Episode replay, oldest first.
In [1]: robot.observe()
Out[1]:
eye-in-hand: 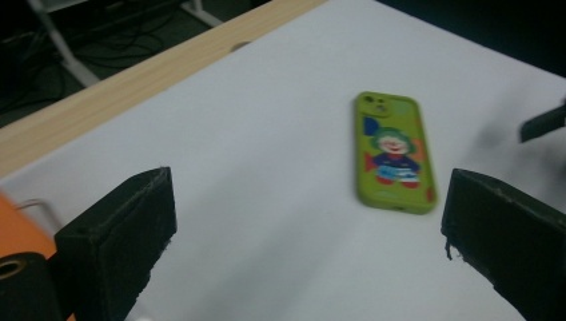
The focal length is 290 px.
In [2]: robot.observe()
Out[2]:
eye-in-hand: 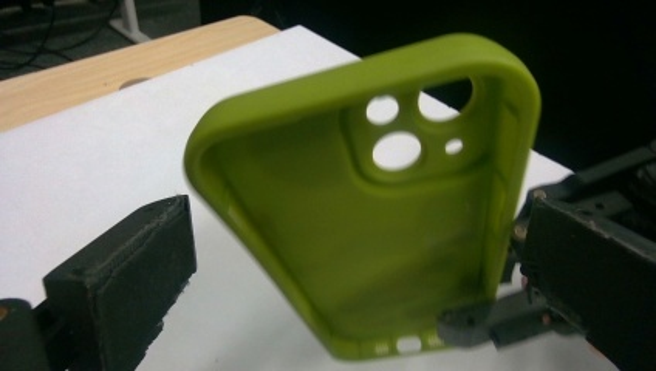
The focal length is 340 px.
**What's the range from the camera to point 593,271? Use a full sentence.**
Along the camera's viewing axis, point 593,271 is 7 cm out.

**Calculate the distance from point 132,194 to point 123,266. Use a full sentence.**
Taking depth into account, point 132,194 and point 123,266 are 21 cm apart.

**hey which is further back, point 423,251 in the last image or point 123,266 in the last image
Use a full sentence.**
Of the two, point 423,251 in the last image and point 123,266 in the last image, the farther is point 423,251 in the last image.

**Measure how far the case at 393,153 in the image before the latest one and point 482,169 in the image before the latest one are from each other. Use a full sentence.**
Measured point to point, the case at 393,153 in the image before the latest one and point 482,169 in the image before the latest one are 10 cm apart.

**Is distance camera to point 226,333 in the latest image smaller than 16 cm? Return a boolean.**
False

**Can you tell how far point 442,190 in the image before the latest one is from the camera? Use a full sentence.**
Relative to the camera, point 442,190 in the image before the latest one sits at a depth of 29 cm.

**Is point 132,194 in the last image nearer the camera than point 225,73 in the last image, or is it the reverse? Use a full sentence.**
Of the two, point 132,194 in the last image and point 225,73 in the last image, the one nearest the camera is point 132,194 in the last image.

